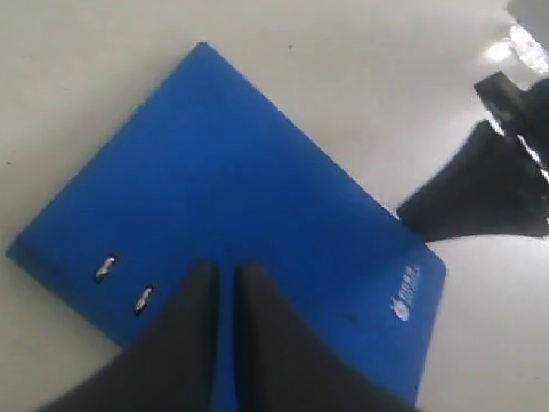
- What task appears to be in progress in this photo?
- Handling a flat, folder-like object on a pale surface.
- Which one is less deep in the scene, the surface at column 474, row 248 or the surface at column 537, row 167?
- The surface at column 537, row 167.
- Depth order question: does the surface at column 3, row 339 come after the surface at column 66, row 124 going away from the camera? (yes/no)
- No.
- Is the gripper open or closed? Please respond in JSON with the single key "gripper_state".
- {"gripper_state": "open"}
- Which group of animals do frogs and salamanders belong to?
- Amphibians.
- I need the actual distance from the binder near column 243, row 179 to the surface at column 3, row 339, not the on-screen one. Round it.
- ~5 inches.
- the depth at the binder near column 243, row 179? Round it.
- ~10 inches.
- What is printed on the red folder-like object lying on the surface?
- The object is blue, not red; it bears a small white logo.
